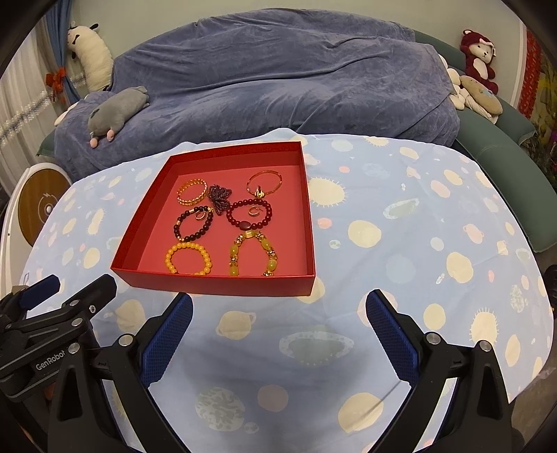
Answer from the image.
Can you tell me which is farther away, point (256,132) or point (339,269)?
Point (256,132)

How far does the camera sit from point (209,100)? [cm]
Approximately 80.8cm

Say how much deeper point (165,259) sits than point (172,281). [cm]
Approximately 5.1cm

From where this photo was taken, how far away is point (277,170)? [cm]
Approximately 36.2cm

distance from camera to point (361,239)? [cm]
Approximately 26.6cm

